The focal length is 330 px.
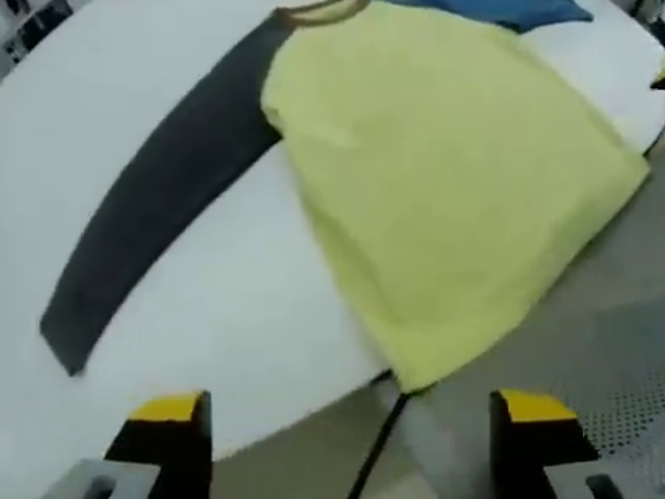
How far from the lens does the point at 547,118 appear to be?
264 millimetres

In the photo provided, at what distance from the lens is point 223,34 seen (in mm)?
357

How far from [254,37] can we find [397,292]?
0.340m

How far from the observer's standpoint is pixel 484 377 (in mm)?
199

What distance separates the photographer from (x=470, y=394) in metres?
0.197

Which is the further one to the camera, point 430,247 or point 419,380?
point 430,247

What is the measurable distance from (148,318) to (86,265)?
103 mm

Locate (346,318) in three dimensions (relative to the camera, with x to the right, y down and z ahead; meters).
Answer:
(0.009, 0.047, 0.224)

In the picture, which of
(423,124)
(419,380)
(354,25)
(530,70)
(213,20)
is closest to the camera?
(419,380)

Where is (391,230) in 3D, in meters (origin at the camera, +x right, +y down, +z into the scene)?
(0.043, -0.014, 0.236)

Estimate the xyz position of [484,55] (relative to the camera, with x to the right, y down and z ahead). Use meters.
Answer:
(0.171, -0.225, 0.301)

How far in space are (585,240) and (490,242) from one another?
10.1 centimetres

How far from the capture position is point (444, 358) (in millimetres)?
195

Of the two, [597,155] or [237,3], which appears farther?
[237,3]

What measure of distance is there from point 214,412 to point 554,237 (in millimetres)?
298

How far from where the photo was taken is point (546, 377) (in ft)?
0.631

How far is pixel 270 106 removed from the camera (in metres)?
0.278

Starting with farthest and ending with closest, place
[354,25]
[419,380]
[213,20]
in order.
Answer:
[213,20], [354,25], [419,380]

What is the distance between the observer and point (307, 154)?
0.843ft

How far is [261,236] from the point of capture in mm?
251

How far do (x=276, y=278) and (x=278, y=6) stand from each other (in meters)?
0.390

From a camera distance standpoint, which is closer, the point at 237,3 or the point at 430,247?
the point at 430,247

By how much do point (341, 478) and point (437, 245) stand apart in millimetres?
179
